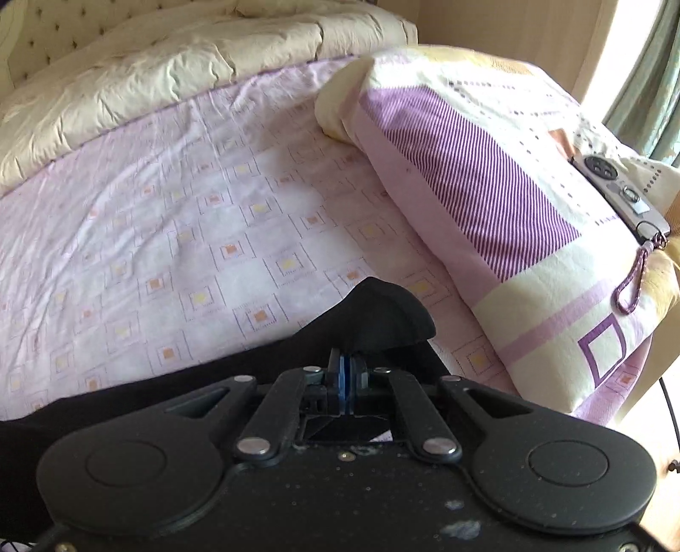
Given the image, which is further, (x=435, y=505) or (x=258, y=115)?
(x=258, y=115)

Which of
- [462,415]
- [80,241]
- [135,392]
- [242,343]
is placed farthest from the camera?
[80,241]

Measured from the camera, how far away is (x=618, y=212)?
0.871 feet

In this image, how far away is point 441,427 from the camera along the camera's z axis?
6.3 centimetres

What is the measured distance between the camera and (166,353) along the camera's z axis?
0.22 metres

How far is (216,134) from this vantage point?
40.6cm

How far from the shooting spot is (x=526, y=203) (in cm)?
23.9

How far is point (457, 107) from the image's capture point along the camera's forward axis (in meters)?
0.30

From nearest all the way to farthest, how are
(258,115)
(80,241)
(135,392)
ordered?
(135,392) → (80,241) → (258,115)

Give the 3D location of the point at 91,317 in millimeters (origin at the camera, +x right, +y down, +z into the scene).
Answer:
(-250, 36, 233)

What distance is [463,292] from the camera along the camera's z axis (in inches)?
9.91

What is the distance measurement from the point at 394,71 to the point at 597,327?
338mm

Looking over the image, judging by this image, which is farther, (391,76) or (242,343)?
(391,76)

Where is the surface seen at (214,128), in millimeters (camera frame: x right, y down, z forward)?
(-206, -234, 419)

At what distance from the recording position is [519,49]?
3.385 ft

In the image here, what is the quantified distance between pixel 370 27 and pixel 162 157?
0.56m

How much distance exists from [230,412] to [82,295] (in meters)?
0.30

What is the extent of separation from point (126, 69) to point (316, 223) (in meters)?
0.63

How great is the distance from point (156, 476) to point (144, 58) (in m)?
0.85

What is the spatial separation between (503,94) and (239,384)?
441 mm

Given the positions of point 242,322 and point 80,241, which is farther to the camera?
point 80,241

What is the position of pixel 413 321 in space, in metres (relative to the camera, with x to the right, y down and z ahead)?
(0.030, 0.019, 0.144)

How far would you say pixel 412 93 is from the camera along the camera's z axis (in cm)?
30.8
